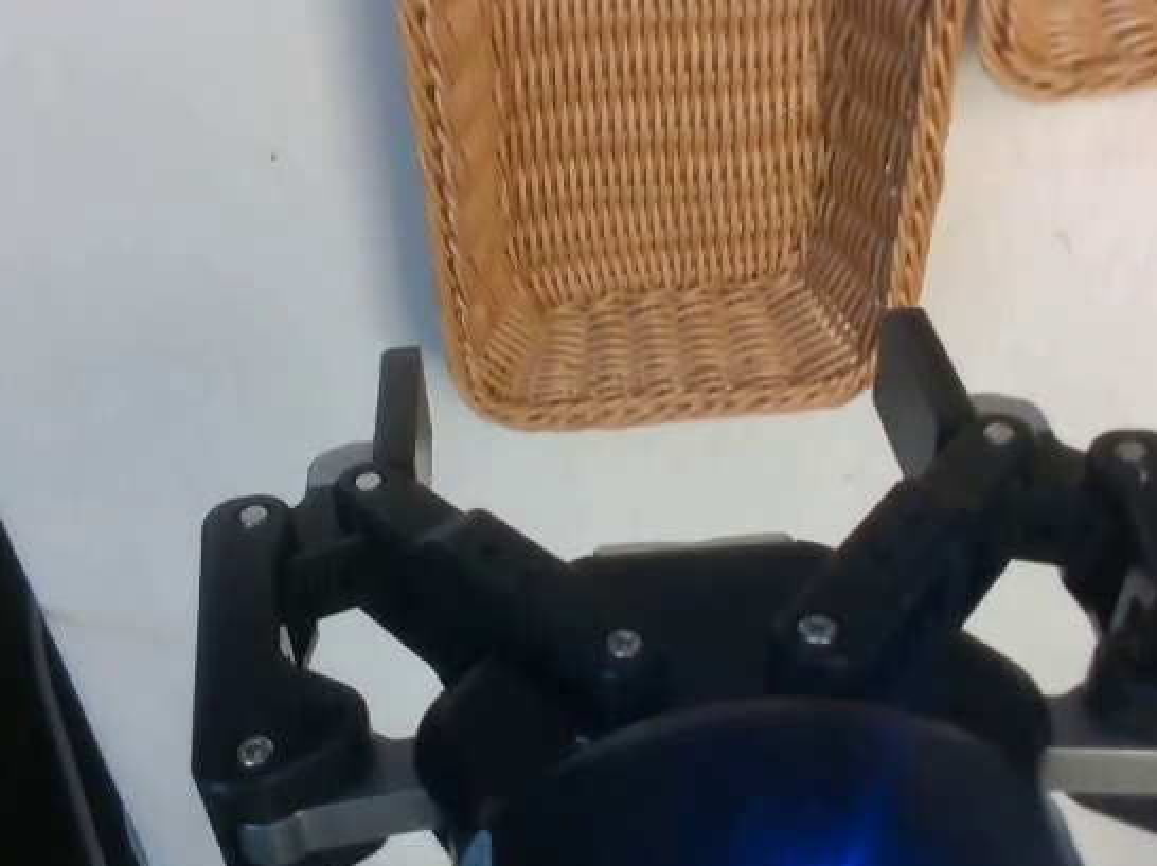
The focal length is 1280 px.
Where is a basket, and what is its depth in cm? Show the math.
Pixel: (683, 191)
Edge pixels: (429, 214), (933, 214)
Span in pixels = 933 - 429 = 504 px
Real span: about 20.0 cm
Distance from the camera = focal length * real span / span in pixels = 1280 * 20.0 / 504 = 50.8 cm
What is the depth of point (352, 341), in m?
0.623
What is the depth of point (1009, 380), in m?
0.658
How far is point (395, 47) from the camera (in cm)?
52.3
